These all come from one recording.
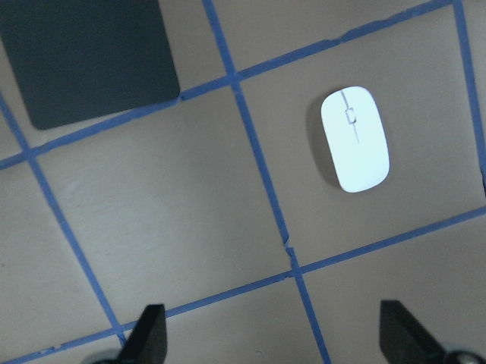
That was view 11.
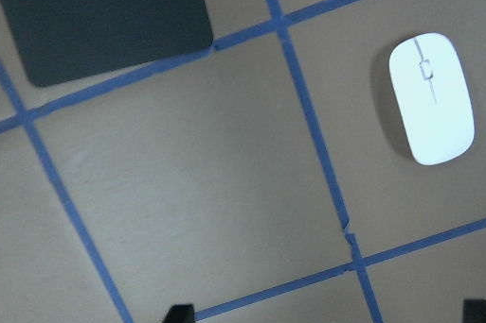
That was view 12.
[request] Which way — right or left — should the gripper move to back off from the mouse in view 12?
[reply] left
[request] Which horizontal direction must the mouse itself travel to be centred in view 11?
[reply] left
